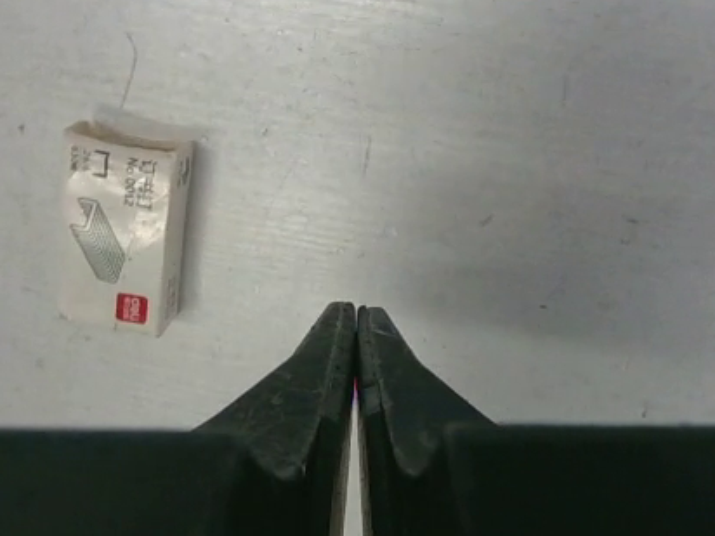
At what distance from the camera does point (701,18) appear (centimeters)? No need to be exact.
16 cm
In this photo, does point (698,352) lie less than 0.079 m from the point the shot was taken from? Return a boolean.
False
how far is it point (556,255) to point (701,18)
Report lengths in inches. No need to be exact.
3 in
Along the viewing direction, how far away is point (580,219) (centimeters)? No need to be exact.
18 cm
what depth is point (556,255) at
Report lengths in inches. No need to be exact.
7 in
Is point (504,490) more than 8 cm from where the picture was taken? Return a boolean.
False
